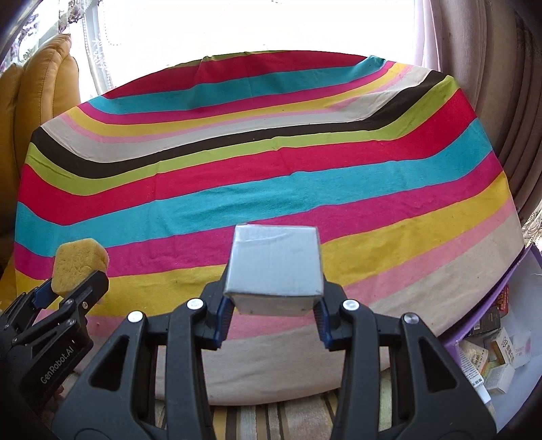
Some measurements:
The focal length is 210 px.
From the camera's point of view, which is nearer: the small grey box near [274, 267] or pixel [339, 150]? the small grey box near [274, 267]
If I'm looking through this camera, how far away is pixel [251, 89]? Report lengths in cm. 46 cm
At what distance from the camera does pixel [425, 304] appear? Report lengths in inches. 5 in
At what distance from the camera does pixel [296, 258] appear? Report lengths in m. 0.08 m
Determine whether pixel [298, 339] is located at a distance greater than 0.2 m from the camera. no
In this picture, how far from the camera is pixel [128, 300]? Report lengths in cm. 15 cm
